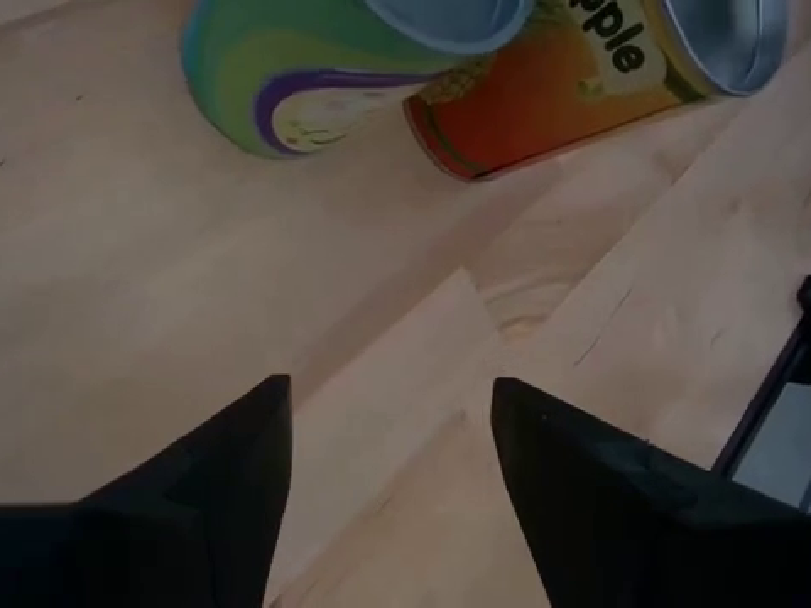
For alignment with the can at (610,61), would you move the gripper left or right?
Right, as far as I can tell.
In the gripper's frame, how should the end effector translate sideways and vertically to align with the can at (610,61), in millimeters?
It's 59 millimeters to the right and 68 millimeters up in the gripper's frame.
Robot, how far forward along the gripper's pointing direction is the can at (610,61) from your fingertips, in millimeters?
The can at (610,61) is 62 millimeters ahead.
